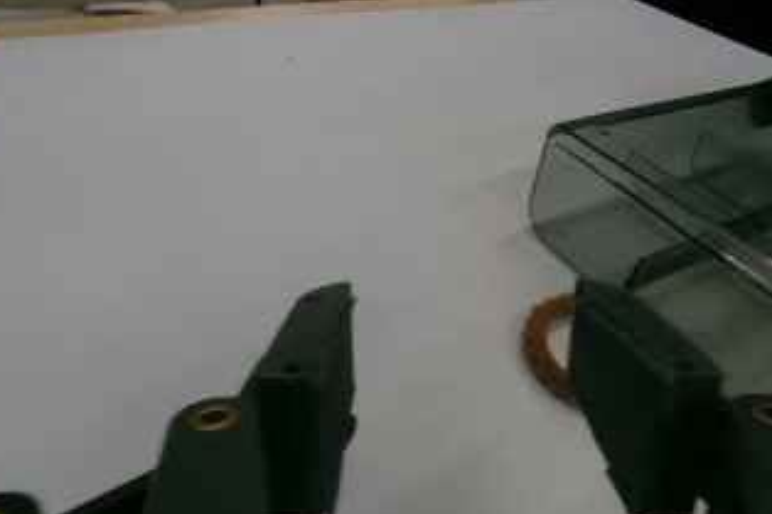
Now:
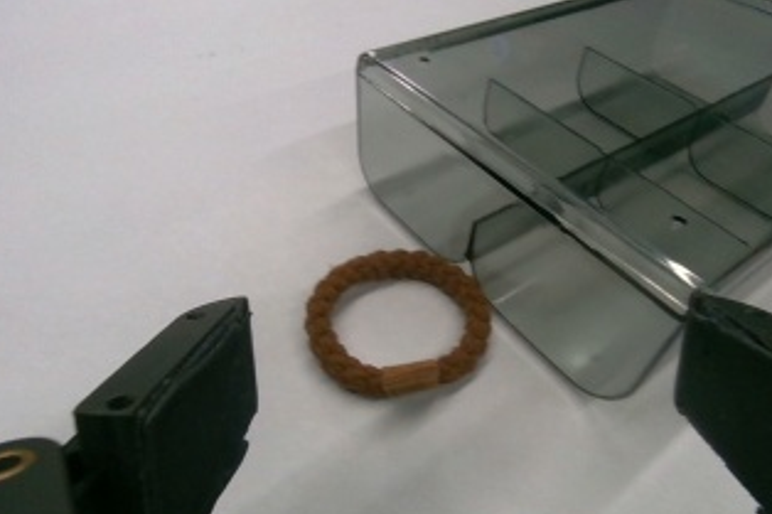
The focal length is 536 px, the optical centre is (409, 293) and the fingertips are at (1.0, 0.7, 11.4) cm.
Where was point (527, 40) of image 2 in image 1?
[666, 123]
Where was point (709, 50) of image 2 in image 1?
out of view
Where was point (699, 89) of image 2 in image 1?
out of view
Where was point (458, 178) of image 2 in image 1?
[614, 223]
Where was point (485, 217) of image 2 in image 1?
[652, 254]
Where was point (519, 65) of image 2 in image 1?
[657, 141]
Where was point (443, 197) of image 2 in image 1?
[597, 239]
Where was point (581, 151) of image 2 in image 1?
[716, 211]
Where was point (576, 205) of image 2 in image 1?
[739, 246]
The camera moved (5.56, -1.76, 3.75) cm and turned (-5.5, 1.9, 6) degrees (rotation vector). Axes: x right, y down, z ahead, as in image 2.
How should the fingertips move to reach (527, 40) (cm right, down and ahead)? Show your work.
Same point in image 1: (666, 123)
Lens distortion: small
Without the rotation = (666, 123) rotated by (5.5, -1.9, -6) degrees = (632, 41)
Shift in x = 632 - 527 = 105 px
Pixels from centre = 632 - 409 = 223 px
Depth = (focal length * move right - pixels from centre * move ahead) / shift = (536 * 5.56 - 223 * 3.75) / 105 = (2980.16 - 836.25) / 105 = 2143.91 / 105 = 20.4 cm
Right of the camera = (x - centre x) * depth / focal length = (527 - 409) * 20.4 / 536 = 4.5 cm
Down from the camera = (y - centre y) * depth / focal length = (40 - 293) * 20.4 / 536 = -9.6 cm
From the fingertips = (right, down, depth) - fingertips = (4.5, -9.6, 20.4) - (1.0, 0.7, 11.4) = (3.5, -10.3, 9.0) cm
Would closing now pinch that exact spot? no
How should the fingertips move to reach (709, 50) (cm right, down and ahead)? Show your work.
Same point in image 1: out of view, so can't triangulate
Estimated depth ~ 24.8 cm
Right of the camera ~ 14.1 cm
Down from the camera ~ -11.4 cm
From the fingertips = (right, down, depth) - fingertips = (14.1, -11.4, 24.8) - (1.0, 0.7, 11.4) = (13.1, -12.1, 13.4) cm
Would closing now pinch that exact spot? no
